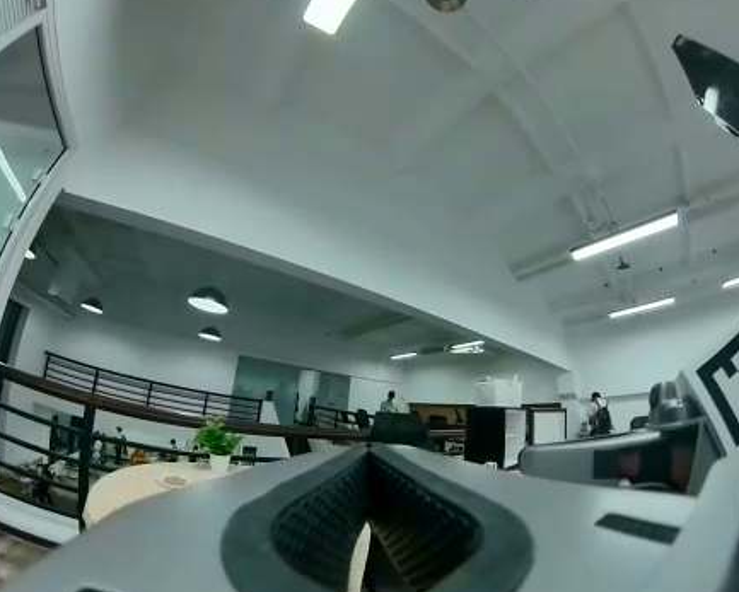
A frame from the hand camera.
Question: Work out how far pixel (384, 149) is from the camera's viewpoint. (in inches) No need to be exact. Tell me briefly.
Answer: Along the camera's viewing axis, pixel (384, 149) is 108 in out.

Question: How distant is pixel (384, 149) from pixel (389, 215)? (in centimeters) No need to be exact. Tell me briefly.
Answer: The distance of pixel (389, 215) from pixel (384, 149) is about 80 cm.

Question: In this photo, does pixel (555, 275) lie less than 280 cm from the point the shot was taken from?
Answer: No.

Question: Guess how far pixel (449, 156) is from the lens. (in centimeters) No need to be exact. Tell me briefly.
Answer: Relative to the camera, pixel (449, 156) sits at a depth of 272 cm.

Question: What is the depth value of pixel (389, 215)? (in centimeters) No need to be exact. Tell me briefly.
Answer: The camera sees pixel (389, 215) at a depth of 273 cm.

